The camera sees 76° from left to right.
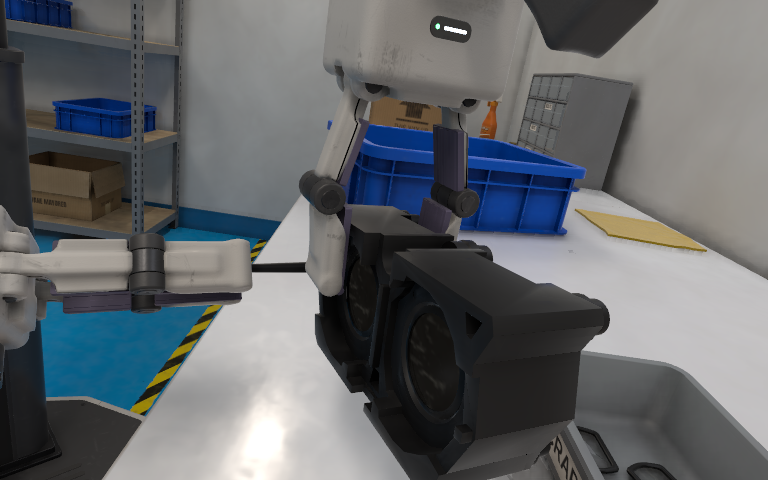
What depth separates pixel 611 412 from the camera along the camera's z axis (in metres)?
0.364

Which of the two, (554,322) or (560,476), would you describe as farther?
(560,476)

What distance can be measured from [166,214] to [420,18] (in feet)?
8.846

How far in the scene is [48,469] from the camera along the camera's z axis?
84.3 centimetres

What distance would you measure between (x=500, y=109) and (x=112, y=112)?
6.012ft

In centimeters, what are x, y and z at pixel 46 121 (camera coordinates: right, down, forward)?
(-158.2, -55.5, 231.0)

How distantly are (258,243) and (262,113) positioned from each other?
2.277ft

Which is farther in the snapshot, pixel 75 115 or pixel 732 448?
pixel 75 115

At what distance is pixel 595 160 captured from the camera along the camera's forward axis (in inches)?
54.58

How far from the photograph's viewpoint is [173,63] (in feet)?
8.151

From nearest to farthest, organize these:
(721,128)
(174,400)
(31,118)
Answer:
(174,400), (721,128), (31,118)

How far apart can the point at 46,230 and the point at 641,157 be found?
2.599 metres

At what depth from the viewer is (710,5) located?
3.568ft

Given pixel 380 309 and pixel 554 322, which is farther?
pixel 380 309

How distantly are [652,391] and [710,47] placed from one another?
1018mm

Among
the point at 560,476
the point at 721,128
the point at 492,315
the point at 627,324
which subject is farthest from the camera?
the point at 721,128

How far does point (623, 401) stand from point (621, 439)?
0.094 ft

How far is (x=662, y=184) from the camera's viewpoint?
3.826 feet

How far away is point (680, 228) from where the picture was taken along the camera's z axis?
107.6cm

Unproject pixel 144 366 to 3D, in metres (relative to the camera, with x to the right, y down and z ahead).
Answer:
(-0.753, 0.398, 1.549)

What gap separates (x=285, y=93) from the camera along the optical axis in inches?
99.59

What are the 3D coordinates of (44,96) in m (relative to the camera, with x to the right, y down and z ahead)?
(-1.748, -0.739, 2.537)

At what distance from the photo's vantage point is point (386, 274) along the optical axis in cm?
21.0
